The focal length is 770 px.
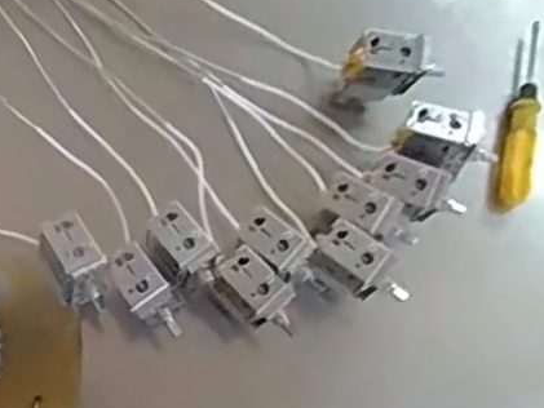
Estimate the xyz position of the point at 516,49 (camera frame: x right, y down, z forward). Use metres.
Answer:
(0.152, -0.101, 0.585)

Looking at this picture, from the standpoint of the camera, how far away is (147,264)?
1.344 ft

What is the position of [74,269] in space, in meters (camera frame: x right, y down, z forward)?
(-0.106, 0.034, 0.400)

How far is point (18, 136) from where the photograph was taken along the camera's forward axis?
0.51m

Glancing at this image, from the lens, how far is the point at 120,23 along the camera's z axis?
0.51 meters

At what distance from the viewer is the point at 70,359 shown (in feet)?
1.49

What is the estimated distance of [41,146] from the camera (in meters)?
0.52

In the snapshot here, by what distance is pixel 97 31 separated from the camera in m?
0.51

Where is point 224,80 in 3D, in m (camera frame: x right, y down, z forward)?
(-0.035, -0.079, 0.513)

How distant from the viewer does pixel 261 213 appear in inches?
17.28

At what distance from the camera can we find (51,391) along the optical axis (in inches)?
17.55

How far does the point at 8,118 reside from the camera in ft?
1.65
